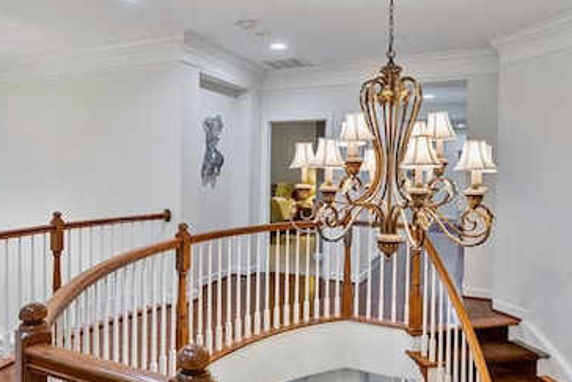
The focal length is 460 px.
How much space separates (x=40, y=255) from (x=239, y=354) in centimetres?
272

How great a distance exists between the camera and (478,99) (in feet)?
17.4

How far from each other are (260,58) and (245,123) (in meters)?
0.98

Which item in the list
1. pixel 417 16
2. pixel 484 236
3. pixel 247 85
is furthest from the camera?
pixel 247 85

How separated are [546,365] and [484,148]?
2862 millimetres

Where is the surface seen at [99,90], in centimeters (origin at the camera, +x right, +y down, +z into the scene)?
(-210, -113, 499)

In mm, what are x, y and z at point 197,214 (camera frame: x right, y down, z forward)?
(-976, 250, 4933)

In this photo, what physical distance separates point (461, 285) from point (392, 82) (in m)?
4.35

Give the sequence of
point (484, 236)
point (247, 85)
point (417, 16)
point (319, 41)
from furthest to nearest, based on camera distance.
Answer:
point (247, 85) > point (319, 41) > point (417, 16) > point (484, 236)

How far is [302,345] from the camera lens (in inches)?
171

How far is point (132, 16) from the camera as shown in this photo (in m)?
3.86

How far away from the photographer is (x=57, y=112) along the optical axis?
5.25m

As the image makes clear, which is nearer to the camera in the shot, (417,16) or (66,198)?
(417,16)

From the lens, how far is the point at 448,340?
3896mm

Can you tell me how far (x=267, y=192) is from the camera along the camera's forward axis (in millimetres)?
6237

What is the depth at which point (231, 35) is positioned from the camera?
14.7ft

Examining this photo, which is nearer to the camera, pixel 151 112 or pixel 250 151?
pixel 151 112

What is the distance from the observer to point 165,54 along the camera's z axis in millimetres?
4574

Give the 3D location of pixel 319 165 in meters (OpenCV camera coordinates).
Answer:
(0.18, -0.15, 2.66)

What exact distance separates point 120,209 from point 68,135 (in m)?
1.16

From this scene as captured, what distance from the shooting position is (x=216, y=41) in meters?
4.69

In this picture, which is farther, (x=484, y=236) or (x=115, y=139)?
(x=115, y=139)

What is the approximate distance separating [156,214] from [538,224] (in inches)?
143
